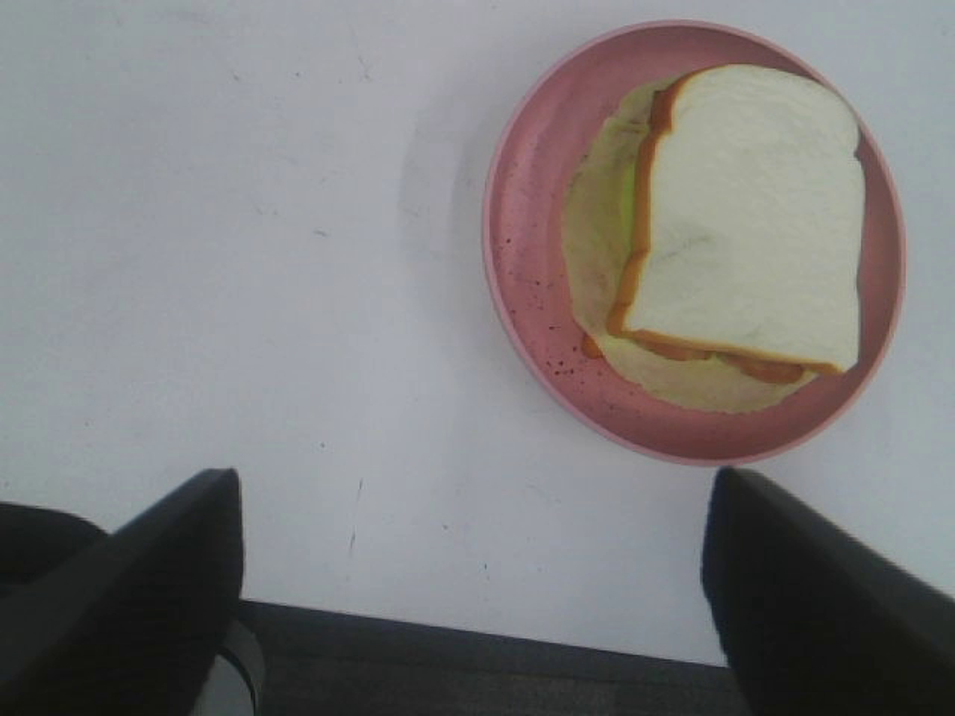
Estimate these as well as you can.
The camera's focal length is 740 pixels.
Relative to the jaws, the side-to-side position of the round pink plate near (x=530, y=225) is 1.2 in to the right.
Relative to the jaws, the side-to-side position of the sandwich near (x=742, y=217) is 4.7 in to the right.
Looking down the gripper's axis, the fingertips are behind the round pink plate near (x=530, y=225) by 9.9 in.
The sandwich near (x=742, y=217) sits 12.9 in from the camera.
